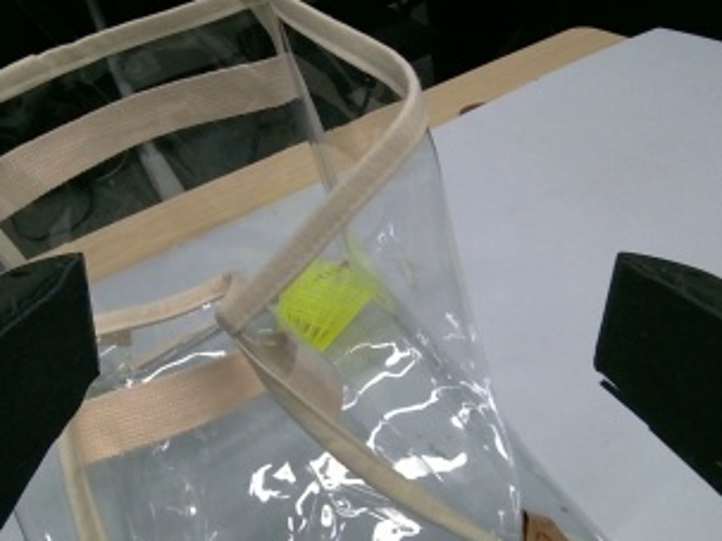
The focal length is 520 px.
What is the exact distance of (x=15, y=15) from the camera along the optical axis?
1283mm

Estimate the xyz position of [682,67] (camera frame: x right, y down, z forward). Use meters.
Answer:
(0.325, -0.206, 0.557)

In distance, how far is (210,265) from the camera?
399 millimetres

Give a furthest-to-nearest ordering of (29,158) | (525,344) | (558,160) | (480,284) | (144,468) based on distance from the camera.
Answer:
(558,160), (480,284), (525,344), (144,468), (29,158)

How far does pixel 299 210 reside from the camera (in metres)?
0.435

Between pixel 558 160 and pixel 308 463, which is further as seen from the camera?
pixel 558 160

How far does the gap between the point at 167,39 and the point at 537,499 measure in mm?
289

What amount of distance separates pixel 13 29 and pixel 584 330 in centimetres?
160.2

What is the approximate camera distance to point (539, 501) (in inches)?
10.41

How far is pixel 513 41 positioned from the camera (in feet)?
4.998

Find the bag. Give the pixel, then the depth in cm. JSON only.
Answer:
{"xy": [377, 413], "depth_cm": 29.9}

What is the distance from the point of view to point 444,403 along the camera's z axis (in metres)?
0.302

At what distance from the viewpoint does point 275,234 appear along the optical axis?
0.416 metres

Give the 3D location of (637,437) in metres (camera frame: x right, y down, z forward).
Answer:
(0.144, 0.088, 0.286)

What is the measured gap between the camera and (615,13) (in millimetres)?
1282

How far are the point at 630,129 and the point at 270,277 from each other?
0.437 m

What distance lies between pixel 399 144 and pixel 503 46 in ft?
5.169

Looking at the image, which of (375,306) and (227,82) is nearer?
(227,82)
